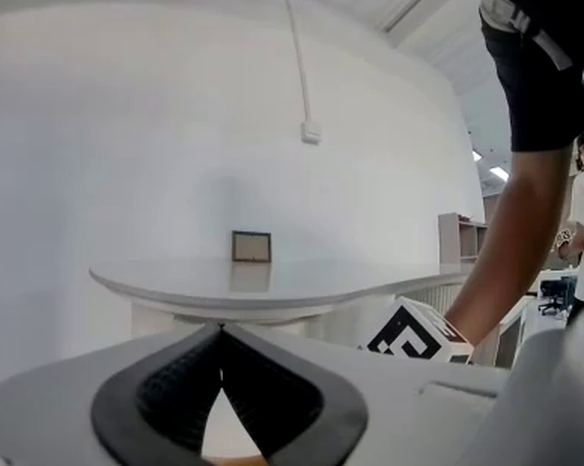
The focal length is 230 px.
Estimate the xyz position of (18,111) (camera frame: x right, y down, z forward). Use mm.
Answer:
(-1132, -529, 432)

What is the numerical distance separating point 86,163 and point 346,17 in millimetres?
2226

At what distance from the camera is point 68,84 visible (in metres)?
0.554

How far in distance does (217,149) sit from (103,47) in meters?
0.820

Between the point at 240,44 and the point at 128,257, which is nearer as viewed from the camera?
the point at 128,257

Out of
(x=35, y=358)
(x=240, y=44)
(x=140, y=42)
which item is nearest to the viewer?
(x=35, y=358)

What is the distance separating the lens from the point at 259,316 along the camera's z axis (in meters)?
0.279

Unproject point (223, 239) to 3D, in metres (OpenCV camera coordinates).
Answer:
(-0.261, 0.029, 0.852)

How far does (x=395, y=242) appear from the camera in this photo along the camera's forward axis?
1332 millimetres

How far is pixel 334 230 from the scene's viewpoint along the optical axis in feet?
3.670

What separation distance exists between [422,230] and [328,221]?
30.80 inches

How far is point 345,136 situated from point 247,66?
0.645 meters

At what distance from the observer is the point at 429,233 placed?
5.043 feet

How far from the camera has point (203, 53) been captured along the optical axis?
88.2 cm

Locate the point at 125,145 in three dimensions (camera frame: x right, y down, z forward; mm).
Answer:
(-636, -351, 688)

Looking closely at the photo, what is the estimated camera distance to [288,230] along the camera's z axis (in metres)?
0.994

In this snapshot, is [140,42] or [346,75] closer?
[140,42]

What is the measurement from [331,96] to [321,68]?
8.56 inches

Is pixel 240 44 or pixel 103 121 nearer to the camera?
pixel 103 121

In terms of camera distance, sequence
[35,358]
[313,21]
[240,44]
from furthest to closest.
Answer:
[313,21]
[240,44]
[35,358]

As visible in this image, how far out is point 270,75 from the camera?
3.436 ft

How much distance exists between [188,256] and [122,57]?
39.51 inches

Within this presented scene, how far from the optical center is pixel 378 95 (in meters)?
1.460
